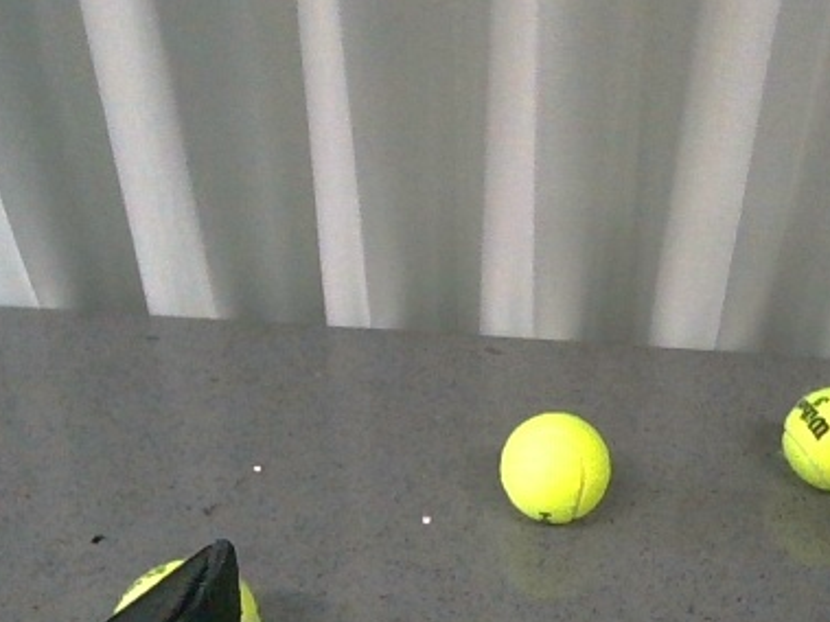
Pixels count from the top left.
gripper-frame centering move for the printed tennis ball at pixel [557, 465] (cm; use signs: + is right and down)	2, 22
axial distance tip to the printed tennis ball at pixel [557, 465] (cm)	35
